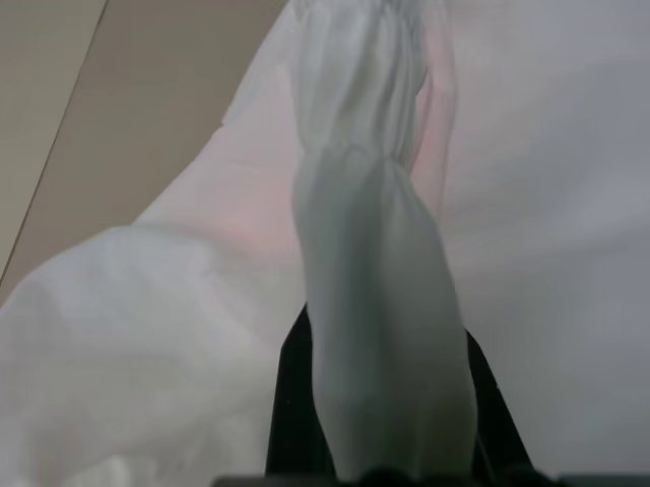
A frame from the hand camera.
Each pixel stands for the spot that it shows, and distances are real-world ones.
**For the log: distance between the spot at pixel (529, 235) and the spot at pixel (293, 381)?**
12.0 centimetres

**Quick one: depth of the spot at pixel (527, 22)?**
18.9 centimetres

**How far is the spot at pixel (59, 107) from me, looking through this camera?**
27.6 centimetres

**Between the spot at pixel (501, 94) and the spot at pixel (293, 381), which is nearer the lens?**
The spot at pixel (293, 381)

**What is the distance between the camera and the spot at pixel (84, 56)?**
30.2 centimetres

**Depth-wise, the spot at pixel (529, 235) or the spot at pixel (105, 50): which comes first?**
The spot at pixel (529, 235)

